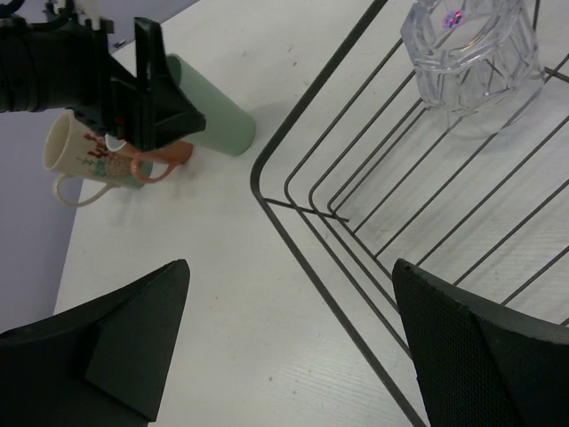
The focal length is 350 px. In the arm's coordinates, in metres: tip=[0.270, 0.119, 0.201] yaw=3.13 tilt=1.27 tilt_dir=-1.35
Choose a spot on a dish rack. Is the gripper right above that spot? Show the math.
Dish rack: at (362, 184)
Going straight down, the gripper lands at: (427, 295)
Error right in the picture ~ -0.049 m
Error up in the picture ~ 0.111 m
Picture right, in the arm's axes = (cos(yaw), sin(yaw)) = (cos(3.13), sin(3.13)) = (-1.000, 0.012)
Picture up, in the arm's axes = (-sin(yaw), cos(yaw)) = (-0.012, -1.000)
Move = error right * picture right + error up * picture up = -0.049 * (-1.000, 0.012) + 0.111 * (-0.012, -1.000) = (0.048, -0.112) m
Goal = tip + move = (0.270, 0.119) + (0.048, -0.112) = (0.318, 0.007) m
Length of the move = sqrt(0.048**2 + (-0.112)**2) = 0.122 m
Lined up (within 0.02 m)? 0.122 >= 0.02, so no
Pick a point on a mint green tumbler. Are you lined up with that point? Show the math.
Mint green tumbler: at (228, 133)
Going straight down, the gripper lands at: (427, 295)
Error right in the picture ~ -0.197 m
Error up in the picture ~ 0.201 m
Picture right, in the arm's axes = (cos(yaw), sin(yaw)) = (cos(3.13), sin(3.13)) = (-1.000, 0.012)
Picture up, in the arm's axes = (-sin(yaw), cos(yaw)) = (-0.012, -1.000)
Move = error right * picture right + error up * picture up = -0.197 * (-1.000, 0.012) + 0.201 * (-0.012, -1.000) = (0.195, -0.203) m
Goal = tip + move = (0.270, 0.119) + (0.195, -0.203) = (0.465, -0.084) m
Length of the move = sqrt(0.195**2 + (-0.203)**2) = 0.281 m
Lined up (within 0.02 m)? 0.281 >= 0.02, so no
